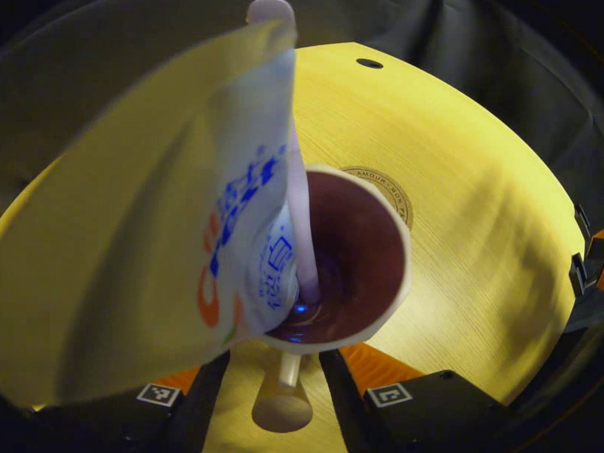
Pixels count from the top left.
[request] Where along the depth axis is the spot at x=433, y=122, counting from the camera?
[reply] Around 27.4 cm.
[request] Relative to the camera, is the spot at x=351, y=109 farther off than the coaster located at x=389, y=188? Answer yes or no.
[reply] Yes.
[request] Please tell me the depth of the spot at x=450, y=157 as seen from the camera.
[reply] Around 24.6 cm.
[request] Where along the depth axis is the spot at x=432, y=318, counting from the camera?
[reply] Around 16.2 cm.
[request] Distance of the spot at x=407, y=134 from the lens?
[reply] Around 25.4 cm.
[request] How far away from the viewer does the spot at x=319, y=52 sit?
[reply] Around 33.8 cm.
[request] how far the coaster located at x=389, y=188 from the spot at x=472, y=172
[reply] Around 14.4 cm.
